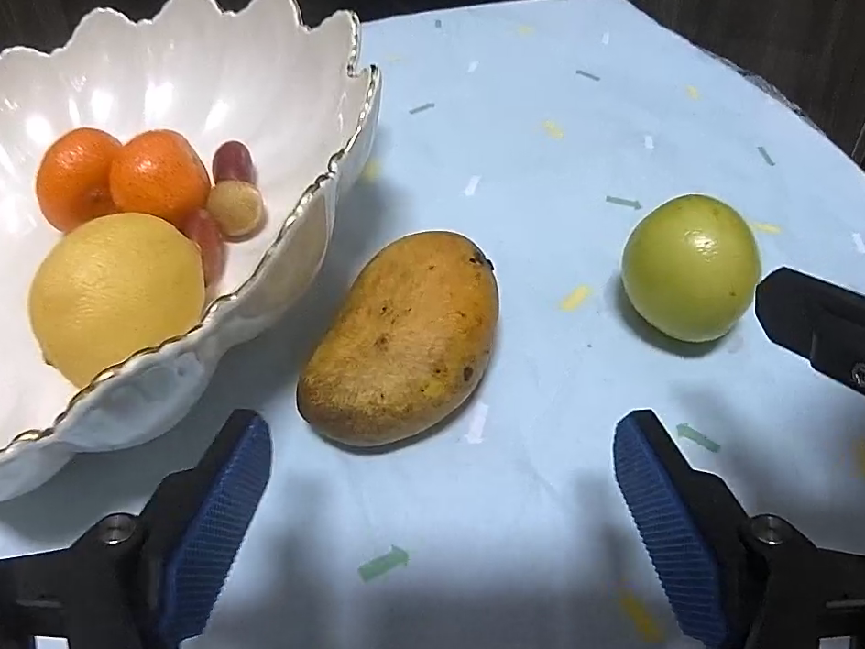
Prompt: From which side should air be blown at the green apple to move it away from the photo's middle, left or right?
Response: left

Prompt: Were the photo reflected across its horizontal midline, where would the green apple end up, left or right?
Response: right

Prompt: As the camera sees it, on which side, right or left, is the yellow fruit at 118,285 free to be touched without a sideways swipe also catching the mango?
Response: left

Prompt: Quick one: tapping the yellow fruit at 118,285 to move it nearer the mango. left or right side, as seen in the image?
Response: left

